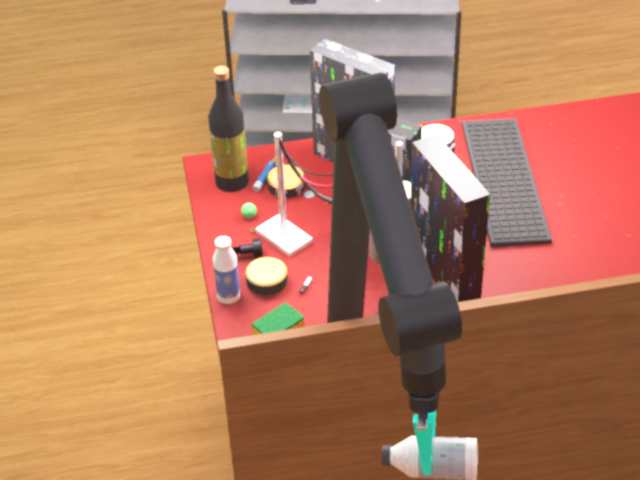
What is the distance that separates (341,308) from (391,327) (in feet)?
1.417

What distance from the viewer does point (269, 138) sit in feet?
13.278

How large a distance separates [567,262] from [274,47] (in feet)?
4.794

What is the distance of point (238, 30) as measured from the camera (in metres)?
3.748

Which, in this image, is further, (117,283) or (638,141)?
(117,283)

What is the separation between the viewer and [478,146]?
2.797 m

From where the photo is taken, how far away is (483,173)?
2.723 metres

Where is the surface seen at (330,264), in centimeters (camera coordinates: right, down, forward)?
(1.7, 4.0, 201.0)

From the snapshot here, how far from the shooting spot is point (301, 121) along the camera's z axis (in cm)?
387.2

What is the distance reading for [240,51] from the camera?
366.0cm

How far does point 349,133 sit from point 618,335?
743 millimetres

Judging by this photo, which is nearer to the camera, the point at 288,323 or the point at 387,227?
the point at 387,227

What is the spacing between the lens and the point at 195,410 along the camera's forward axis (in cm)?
337.6

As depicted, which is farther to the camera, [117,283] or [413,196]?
[117,283]

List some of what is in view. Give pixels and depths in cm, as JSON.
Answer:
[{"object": "box", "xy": [449, 217], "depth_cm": 232.5}, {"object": "marker", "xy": [264, 175], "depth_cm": 273.9}]

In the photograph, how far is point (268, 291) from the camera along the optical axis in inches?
96.88

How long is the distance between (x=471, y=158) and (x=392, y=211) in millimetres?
1133

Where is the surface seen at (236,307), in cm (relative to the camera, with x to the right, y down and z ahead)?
(-16.8, 13.6, 245.1)
